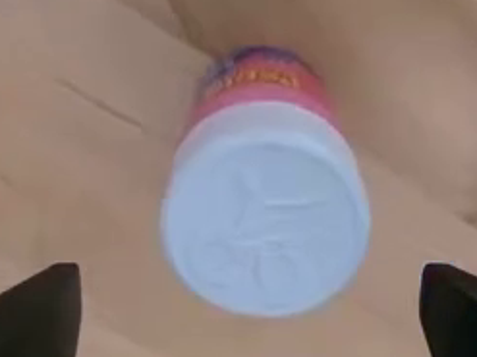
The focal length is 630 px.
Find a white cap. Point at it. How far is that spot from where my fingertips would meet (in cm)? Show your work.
Where the fingertips would meet: at (259, 286), depth: about 10.9 cm
White cap: at (265, 215), depth: about 10.9 cm
Forward = object depth - fingertip depth = 10.9 - 10.9 = 0.0 cm
Right of the fingertips: about 0.1 cm
Down from the fingertips: about -1.2 cm
Total distance = sqrt(forward^2 + right^2 + down^2) = sqrt(0.0^2 + 0.1^2 + (-1.2)^2) = 1.2 cm
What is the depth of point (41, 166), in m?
0.195
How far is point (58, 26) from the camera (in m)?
0.177
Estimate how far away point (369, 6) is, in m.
0.168
